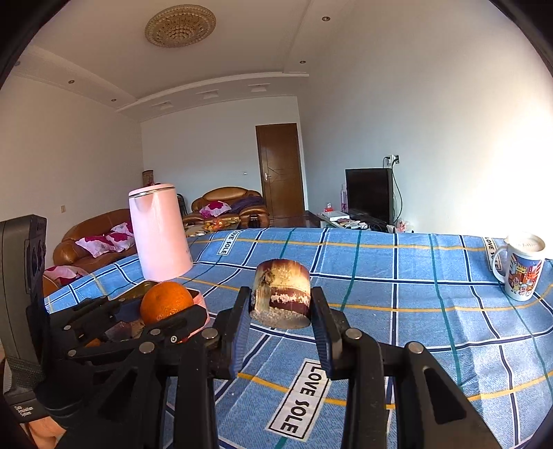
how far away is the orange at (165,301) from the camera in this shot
Somewhere near 0.4 feet.

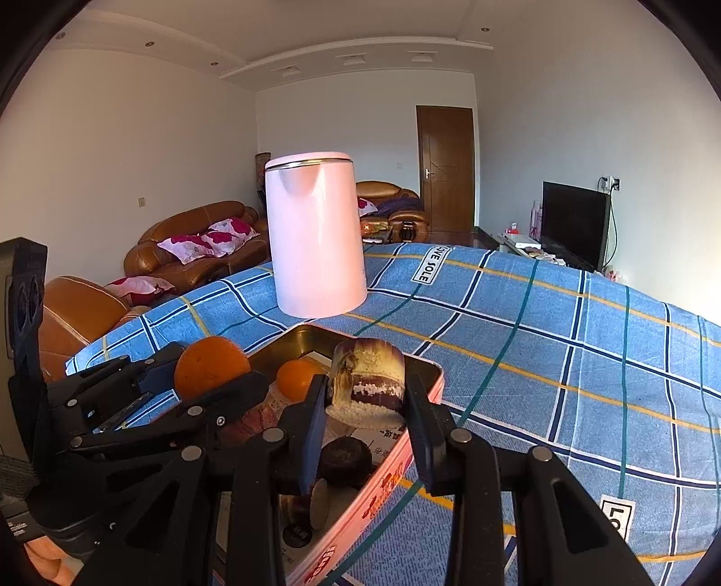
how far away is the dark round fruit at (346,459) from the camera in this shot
Somewhere near 0.5 feet.

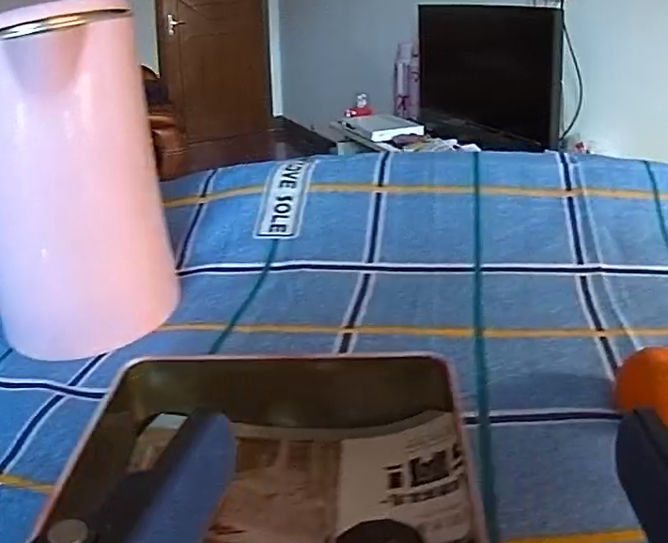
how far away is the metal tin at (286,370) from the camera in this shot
Somewhere near 0.8 feet.

